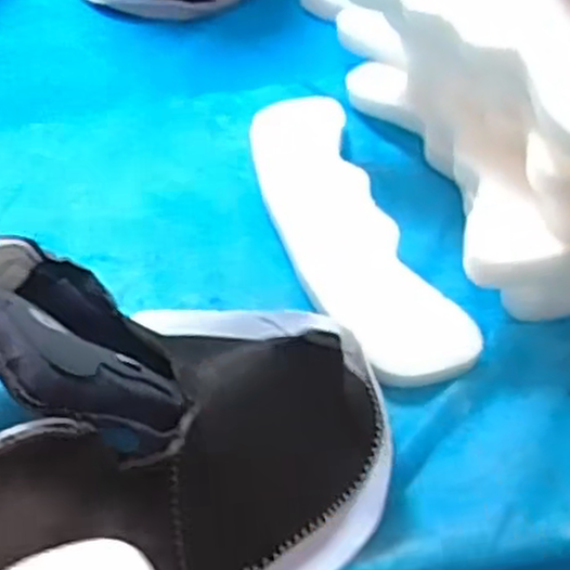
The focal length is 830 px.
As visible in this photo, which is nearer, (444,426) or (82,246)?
(444,426)

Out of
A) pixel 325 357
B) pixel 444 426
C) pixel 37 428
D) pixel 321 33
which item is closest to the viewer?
pixel 37 428

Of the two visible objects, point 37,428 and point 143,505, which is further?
point 143,505

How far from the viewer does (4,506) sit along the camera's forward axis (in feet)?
1.01

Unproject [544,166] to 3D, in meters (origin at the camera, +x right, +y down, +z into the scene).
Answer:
(0.137, -0.061, 0.478)

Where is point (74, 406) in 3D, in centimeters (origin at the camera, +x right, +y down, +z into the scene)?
(-8.0, 4.6, 30.8)

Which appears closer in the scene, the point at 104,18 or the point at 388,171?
the point at 388,171

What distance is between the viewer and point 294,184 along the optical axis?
0.58 meters

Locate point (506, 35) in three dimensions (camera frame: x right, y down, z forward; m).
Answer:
(0.117, -0.131, 0.486)

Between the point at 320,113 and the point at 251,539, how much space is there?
33.7cm

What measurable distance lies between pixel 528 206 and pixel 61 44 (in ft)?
1.42

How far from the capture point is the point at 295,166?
0.60 meters

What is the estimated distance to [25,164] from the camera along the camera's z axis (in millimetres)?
615

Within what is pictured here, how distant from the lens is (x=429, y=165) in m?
0.62

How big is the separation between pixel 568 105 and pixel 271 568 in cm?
27.7

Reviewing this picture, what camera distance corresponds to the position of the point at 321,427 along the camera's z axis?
0.43 metres

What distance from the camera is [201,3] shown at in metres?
0.77

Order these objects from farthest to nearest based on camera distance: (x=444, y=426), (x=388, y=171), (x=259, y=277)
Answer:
(x=388, y=171)
(x=259, y=277)
(x=444, y=426)

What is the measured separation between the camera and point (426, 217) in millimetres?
589

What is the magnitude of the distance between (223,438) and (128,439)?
81 mm

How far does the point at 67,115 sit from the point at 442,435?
38.6cm

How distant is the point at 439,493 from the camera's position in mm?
444

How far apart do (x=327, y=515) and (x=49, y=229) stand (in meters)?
0.28
